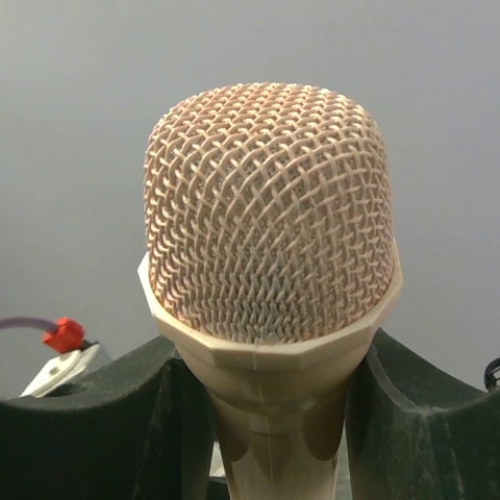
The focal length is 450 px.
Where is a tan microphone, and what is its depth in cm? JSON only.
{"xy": [270, 270], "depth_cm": 6.6}
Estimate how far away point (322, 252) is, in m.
0.066
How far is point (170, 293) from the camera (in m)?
0.072
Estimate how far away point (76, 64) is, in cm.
67.9
